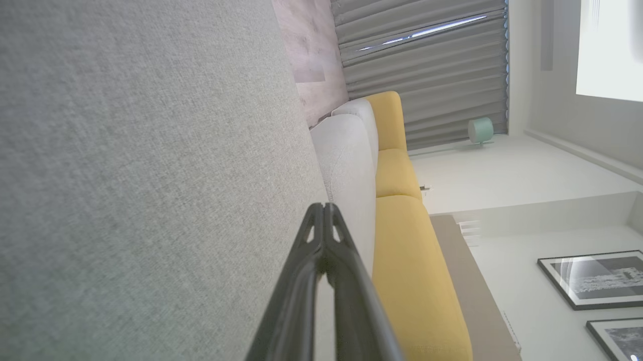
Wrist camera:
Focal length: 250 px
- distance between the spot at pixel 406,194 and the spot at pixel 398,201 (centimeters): 14
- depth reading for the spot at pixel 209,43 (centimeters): 19
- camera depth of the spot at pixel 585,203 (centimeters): 166
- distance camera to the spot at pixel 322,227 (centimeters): 9
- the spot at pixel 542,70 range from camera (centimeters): 272
